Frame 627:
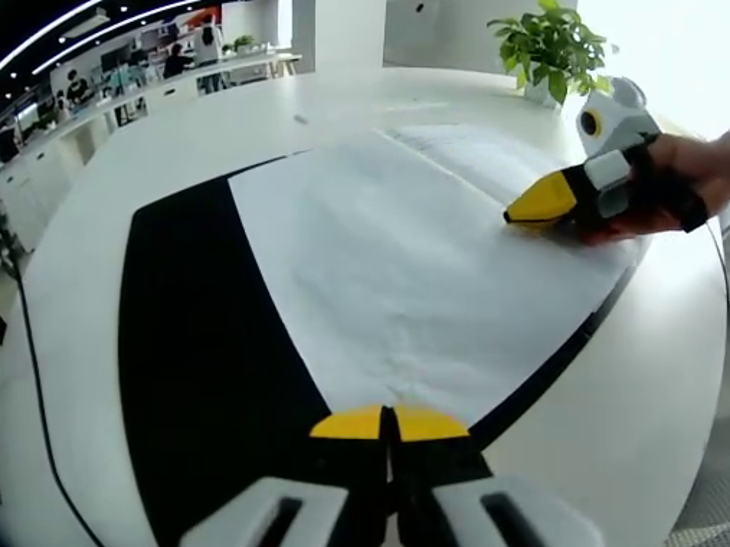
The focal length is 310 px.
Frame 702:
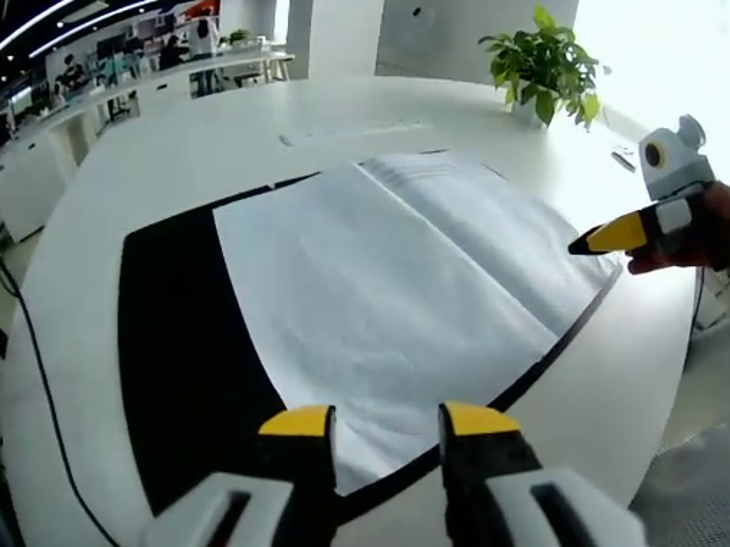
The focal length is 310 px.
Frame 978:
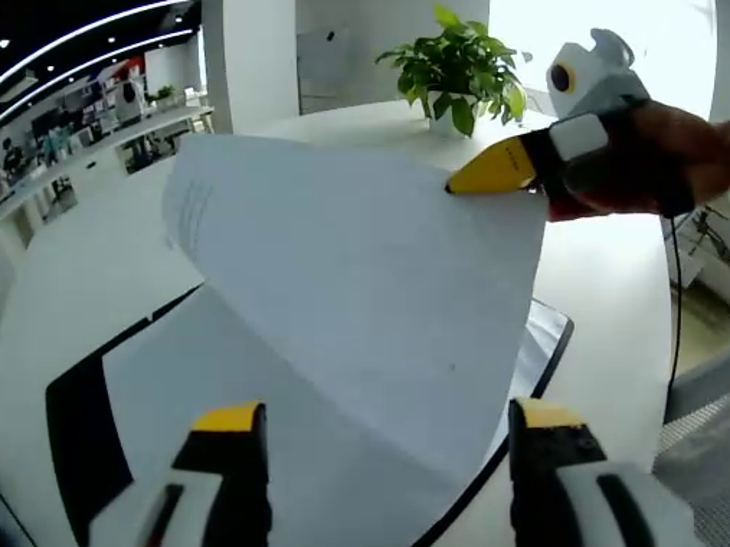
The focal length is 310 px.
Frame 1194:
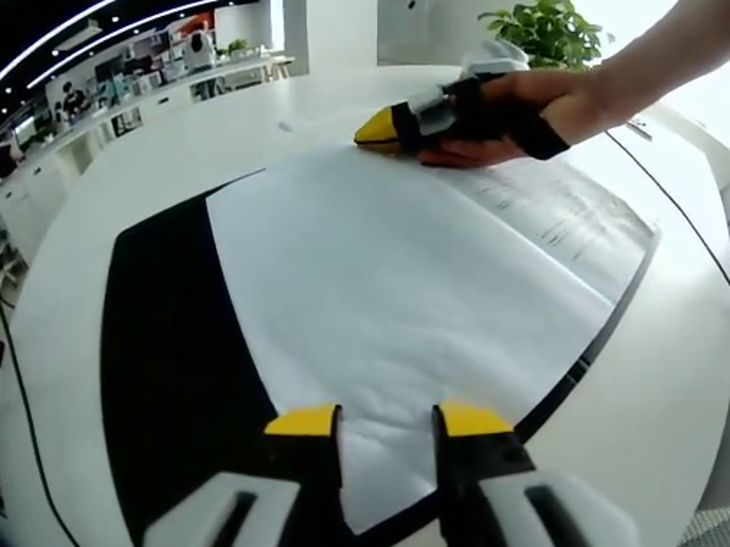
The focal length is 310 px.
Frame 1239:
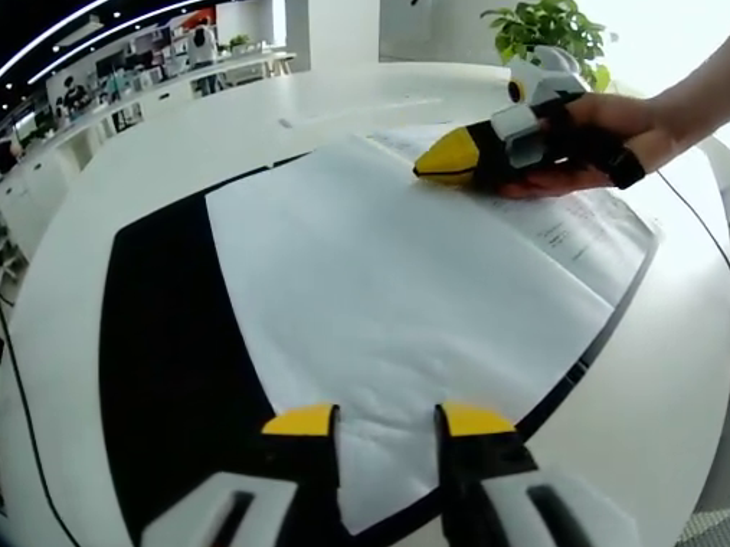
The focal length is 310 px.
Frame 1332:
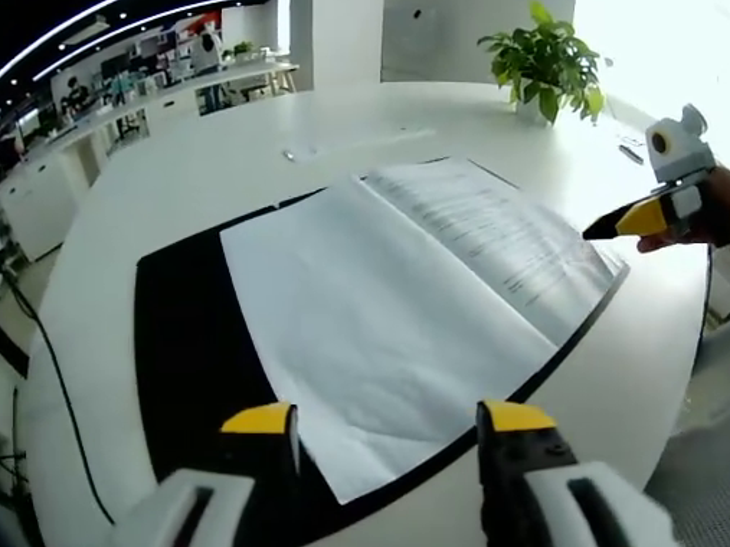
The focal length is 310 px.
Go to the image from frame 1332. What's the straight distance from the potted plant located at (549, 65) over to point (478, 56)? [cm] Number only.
221.1
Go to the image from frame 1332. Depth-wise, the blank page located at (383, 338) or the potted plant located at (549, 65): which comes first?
blank page
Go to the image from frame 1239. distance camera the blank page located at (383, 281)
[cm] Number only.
17.5
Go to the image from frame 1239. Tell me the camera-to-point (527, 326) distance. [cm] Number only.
14.5
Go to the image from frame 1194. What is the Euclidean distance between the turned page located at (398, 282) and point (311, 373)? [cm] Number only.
7.2
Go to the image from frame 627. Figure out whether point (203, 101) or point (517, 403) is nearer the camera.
point (517, 403)
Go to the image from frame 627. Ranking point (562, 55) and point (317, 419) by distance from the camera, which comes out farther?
point (562, 55)
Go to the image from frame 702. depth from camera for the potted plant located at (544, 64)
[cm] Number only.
56.1
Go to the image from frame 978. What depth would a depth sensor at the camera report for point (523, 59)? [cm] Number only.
59.4
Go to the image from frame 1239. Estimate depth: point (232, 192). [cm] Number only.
26.3
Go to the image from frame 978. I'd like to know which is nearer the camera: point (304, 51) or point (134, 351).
point (134, 351)
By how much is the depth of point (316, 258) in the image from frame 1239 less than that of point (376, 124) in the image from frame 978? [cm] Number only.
65.9
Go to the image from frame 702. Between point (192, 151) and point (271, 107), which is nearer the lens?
point (192, 151)
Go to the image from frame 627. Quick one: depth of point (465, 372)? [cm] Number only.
13.4
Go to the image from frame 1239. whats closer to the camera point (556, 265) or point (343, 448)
point (343, 448)
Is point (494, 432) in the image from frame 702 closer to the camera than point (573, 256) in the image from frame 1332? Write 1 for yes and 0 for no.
1
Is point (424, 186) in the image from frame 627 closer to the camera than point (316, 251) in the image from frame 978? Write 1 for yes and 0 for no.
0
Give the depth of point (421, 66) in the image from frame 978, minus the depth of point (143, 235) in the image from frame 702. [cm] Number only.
37.2
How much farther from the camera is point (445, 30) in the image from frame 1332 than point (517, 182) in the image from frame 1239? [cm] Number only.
200.3
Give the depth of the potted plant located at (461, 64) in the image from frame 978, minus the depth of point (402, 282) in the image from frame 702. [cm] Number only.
34.6
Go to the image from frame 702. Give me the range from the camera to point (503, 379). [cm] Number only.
17.6
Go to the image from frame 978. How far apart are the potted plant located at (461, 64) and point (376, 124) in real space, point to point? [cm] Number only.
33.9
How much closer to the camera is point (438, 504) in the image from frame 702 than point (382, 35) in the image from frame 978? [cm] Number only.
206.0
